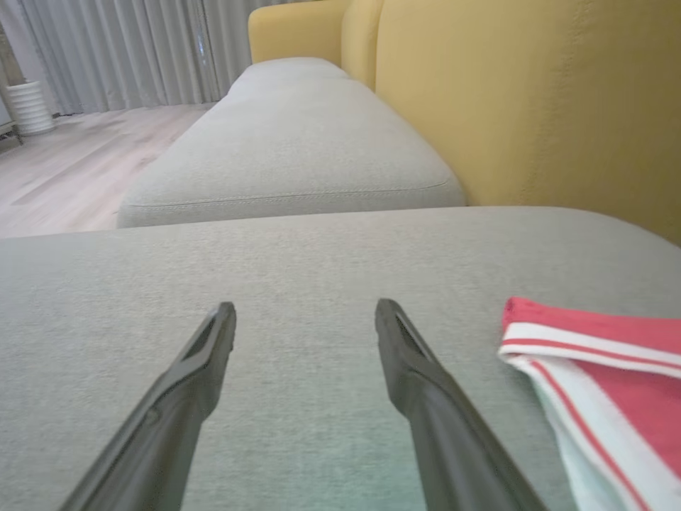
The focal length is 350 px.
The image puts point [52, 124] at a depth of 2659 mm.
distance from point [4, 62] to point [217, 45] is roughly 1641 mm
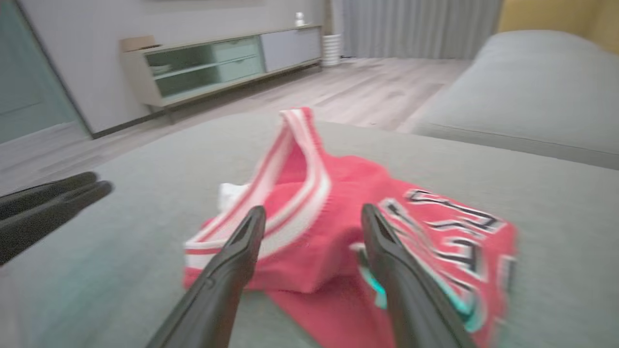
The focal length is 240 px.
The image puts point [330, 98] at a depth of 1940 mm.
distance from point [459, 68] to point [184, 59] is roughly 2552 mm
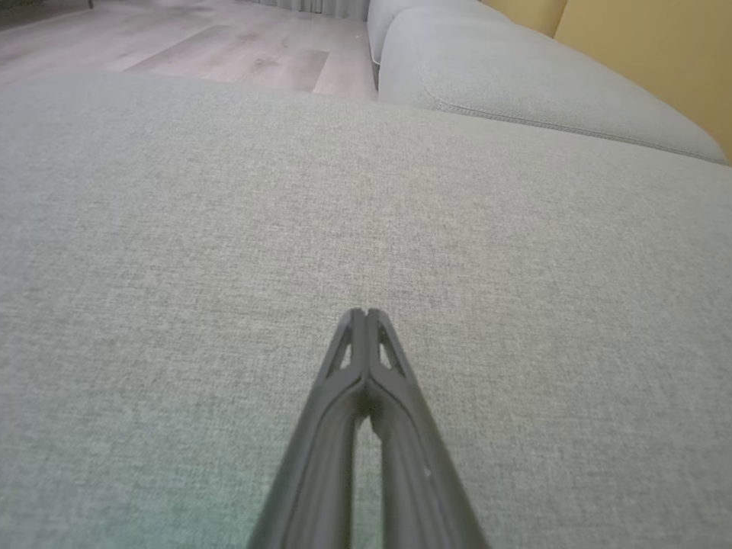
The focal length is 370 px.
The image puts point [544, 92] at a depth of 601 mm.
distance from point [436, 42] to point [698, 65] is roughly 550 mm
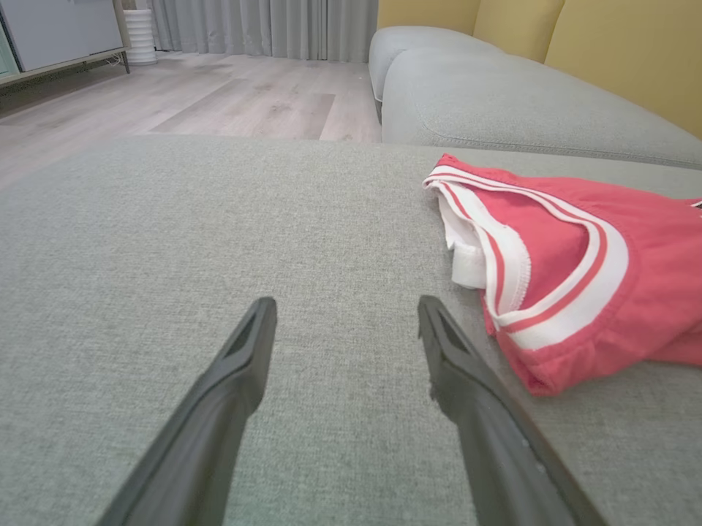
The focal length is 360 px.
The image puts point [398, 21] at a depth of 2449 mm.
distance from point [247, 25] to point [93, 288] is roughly 3761 mm
